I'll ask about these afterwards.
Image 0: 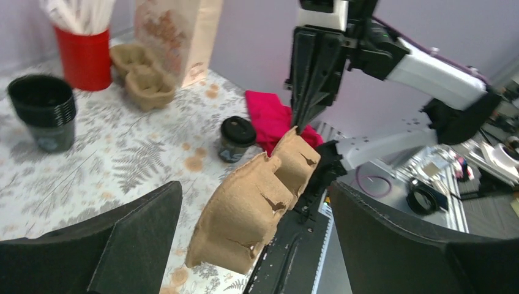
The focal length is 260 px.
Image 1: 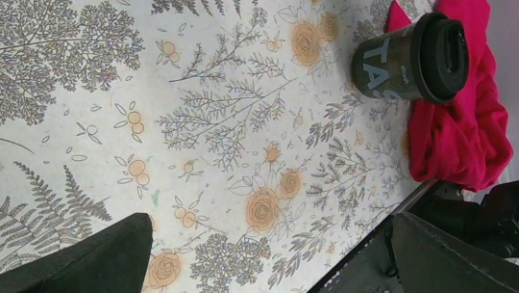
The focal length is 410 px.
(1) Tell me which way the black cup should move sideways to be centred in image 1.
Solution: left
